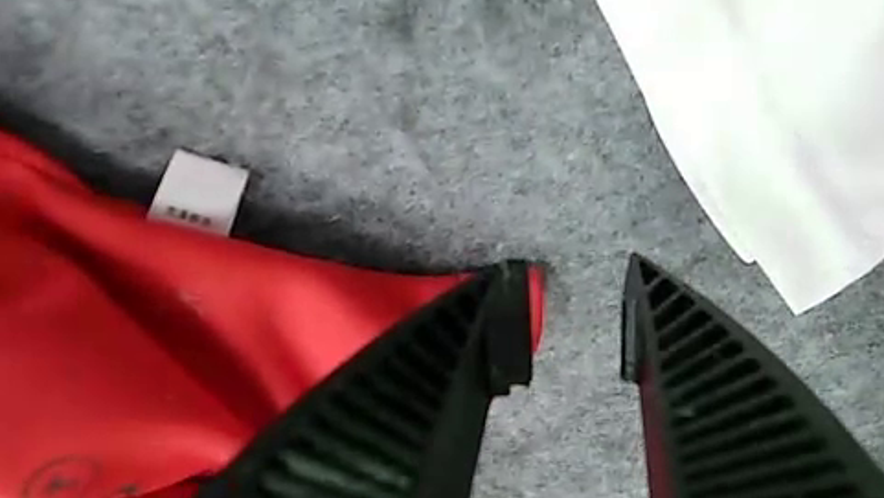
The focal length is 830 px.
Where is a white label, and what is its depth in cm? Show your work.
Position in the image: (195, 193)
Edge pixels: (189, 225), (209, 158)
Size in the image = √((209 - 189)² + (225 - 158)²) = 70 px
Actual size ≈ 1.4 cm
Distance from the camera = focal length · actual size / size in the image = 830 · 1.4 / 70 = 16.6 cm
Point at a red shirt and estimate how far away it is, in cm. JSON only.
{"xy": [158, 362], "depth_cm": 15.6}
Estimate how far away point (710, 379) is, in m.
0.099
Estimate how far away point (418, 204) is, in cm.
17.9
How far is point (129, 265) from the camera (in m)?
0.158
